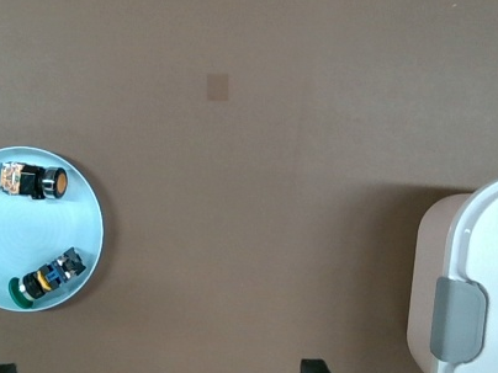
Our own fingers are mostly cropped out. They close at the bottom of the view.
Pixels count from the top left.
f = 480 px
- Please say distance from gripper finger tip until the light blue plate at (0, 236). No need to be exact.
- 440 millimetres
